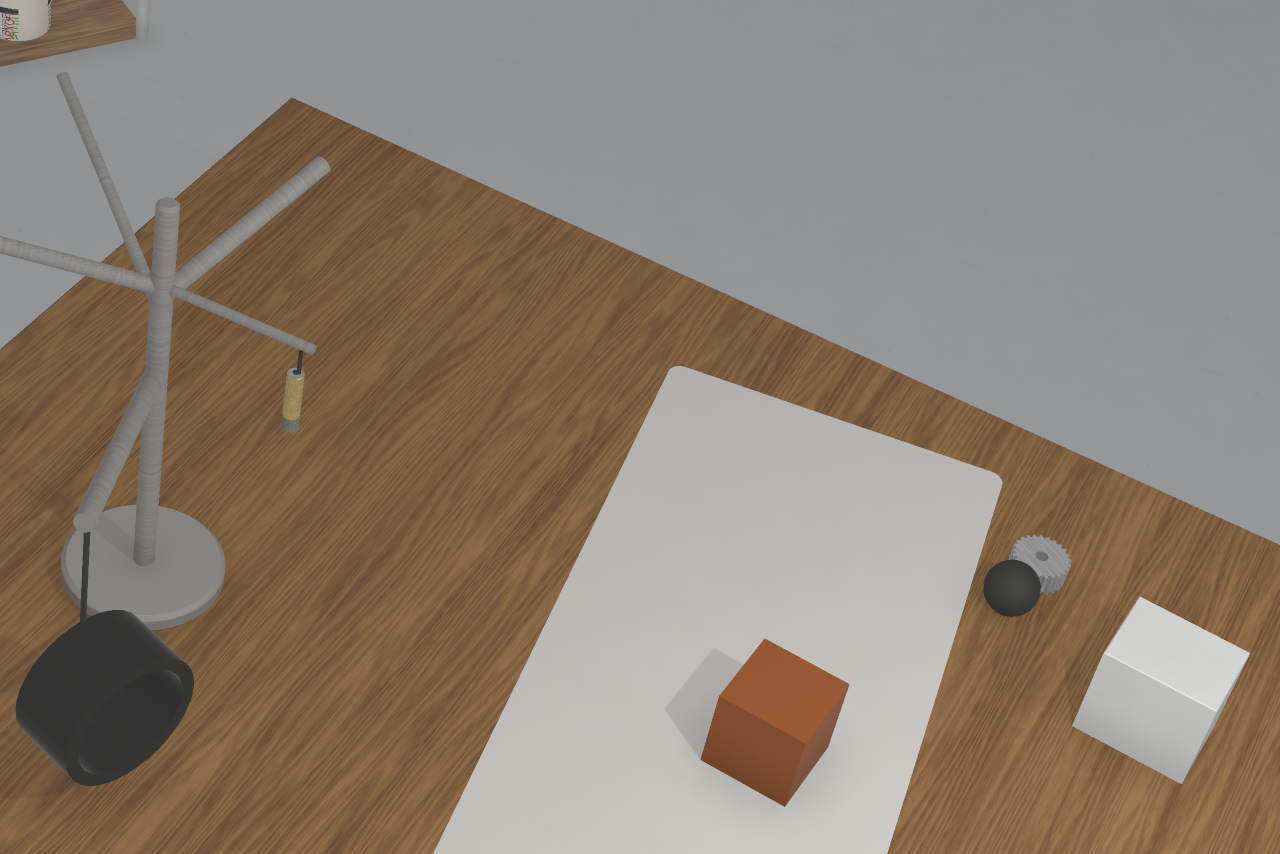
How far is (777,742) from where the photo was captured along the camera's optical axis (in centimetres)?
164.6

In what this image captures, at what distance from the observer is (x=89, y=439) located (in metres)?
1.809

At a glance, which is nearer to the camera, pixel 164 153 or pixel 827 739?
pixel 827 739

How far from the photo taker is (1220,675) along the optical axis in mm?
1725

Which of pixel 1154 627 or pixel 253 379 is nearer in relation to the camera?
pixel 1154 627

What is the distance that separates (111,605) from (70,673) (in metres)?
0.179

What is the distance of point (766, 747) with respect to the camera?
165.4cm

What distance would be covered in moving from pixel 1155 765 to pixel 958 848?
0.543ft

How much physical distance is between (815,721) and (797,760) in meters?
0.027

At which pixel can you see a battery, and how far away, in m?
(292, 400), 1.563 m

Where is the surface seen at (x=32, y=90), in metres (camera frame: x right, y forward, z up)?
(-0.776, 3.354, 0.430)

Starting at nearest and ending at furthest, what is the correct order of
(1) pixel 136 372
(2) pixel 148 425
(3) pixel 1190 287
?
(2) pixel 148 425 < (1) pixel 136 372 < (3) pixel 1190 287

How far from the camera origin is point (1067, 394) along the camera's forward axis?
3269mm

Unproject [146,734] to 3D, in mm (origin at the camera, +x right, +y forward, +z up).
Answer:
(-296, 1574, -184)

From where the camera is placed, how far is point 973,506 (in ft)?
6.286

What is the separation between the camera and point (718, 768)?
168.8 centimetres

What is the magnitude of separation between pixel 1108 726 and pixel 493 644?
0.414 metres

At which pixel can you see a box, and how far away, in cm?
(1160, 689), 171.4 cm

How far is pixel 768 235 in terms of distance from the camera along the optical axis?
340.0 centimetres
